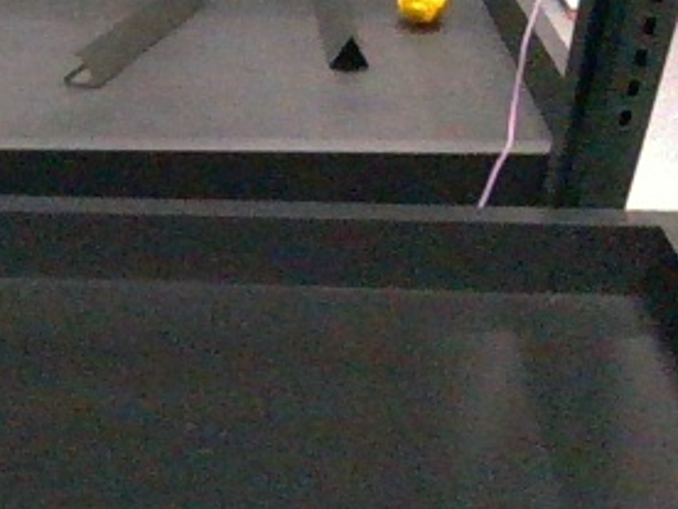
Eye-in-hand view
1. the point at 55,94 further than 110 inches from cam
no
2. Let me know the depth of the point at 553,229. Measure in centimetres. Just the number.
82.7
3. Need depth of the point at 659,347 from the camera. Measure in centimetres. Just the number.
80.8
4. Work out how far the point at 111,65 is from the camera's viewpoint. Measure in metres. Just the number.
1.232
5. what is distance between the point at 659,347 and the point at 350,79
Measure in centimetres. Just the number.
55.7
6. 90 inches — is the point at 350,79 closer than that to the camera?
yes
